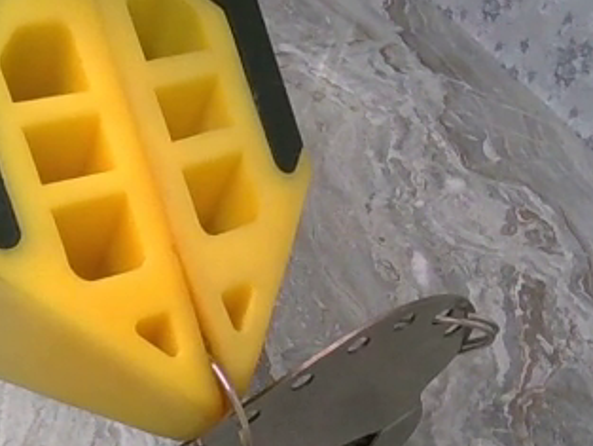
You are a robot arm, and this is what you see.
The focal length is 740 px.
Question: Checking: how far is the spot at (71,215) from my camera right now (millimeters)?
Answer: I'd estimate 93 mm.

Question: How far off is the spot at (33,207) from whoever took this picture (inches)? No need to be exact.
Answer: Estimated at 4 in.

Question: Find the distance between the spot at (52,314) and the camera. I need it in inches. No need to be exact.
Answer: 3 in from the camera.

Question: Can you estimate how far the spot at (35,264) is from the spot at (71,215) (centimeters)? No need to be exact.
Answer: ~1 cm

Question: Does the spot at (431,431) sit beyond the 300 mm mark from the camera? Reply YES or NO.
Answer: YES

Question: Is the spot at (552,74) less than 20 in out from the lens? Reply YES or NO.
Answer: NO

